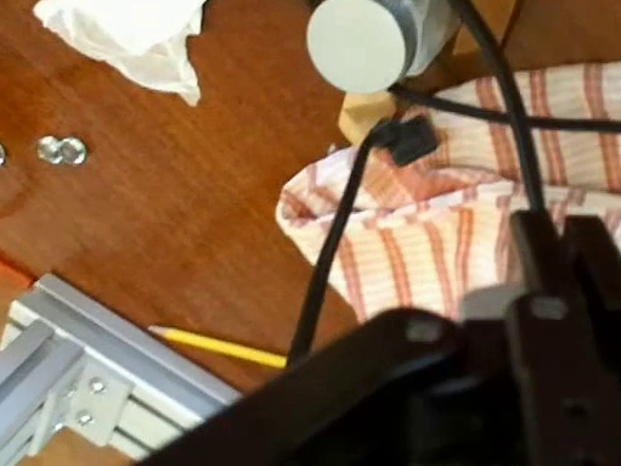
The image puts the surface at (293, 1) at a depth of 47.0cm.
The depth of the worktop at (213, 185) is 55.9cm.
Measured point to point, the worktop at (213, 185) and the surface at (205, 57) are 8.5cm apart.
